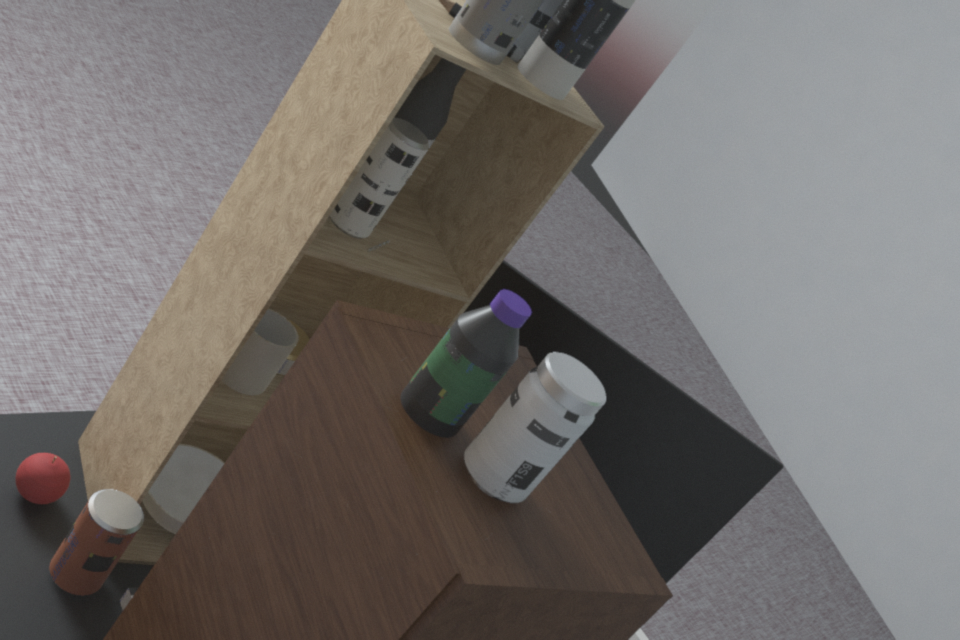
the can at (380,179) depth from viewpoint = 1.2 m
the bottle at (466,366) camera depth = 0.9 m
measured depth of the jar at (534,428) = 0.8 m
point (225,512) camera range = 1.0 m
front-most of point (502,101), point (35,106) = Point (502,101)
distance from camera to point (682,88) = 6.5 m
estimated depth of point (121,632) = 1.1 m
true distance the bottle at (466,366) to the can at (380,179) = 0.4 m
